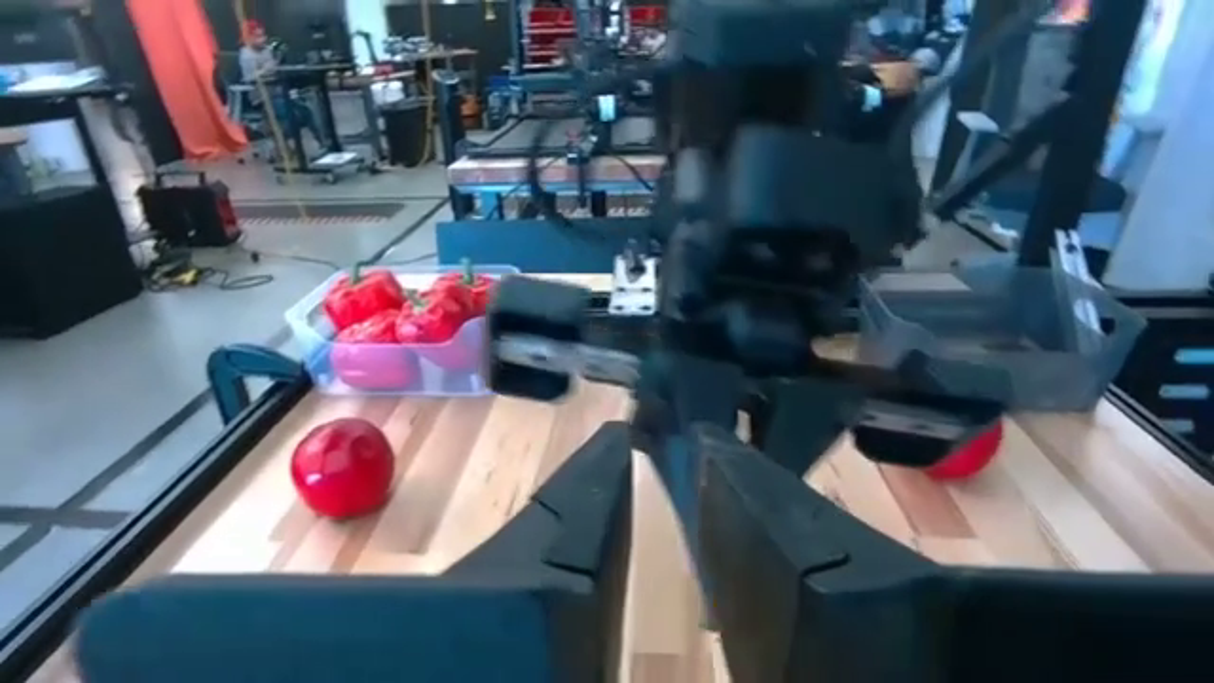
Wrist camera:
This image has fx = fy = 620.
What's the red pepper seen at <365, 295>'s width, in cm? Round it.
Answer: about 7 centimetres
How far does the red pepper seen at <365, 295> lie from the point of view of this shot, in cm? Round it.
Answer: about 59 centimetres
